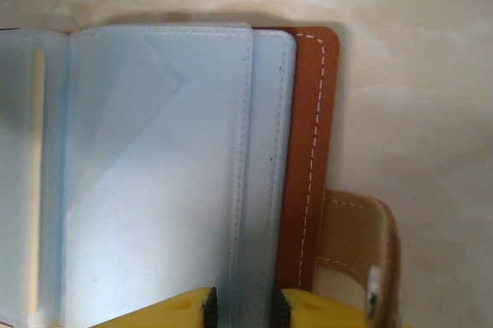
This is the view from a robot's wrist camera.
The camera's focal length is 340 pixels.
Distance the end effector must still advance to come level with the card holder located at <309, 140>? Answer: 1.1cm.
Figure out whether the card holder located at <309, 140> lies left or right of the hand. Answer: Right.
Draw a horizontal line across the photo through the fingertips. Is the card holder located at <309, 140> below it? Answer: No.
